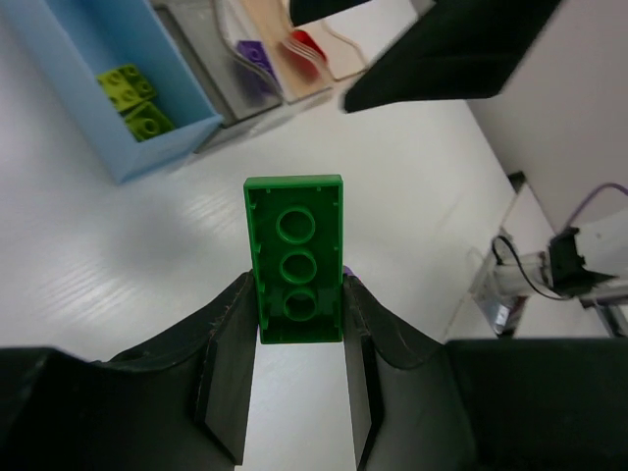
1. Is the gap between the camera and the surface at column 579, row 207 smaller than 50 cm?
no
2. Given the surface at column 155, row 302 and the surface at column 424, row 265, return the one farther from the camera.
the surface at column 424, row 265
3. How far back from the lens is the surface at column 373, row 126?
around 55.6 cm
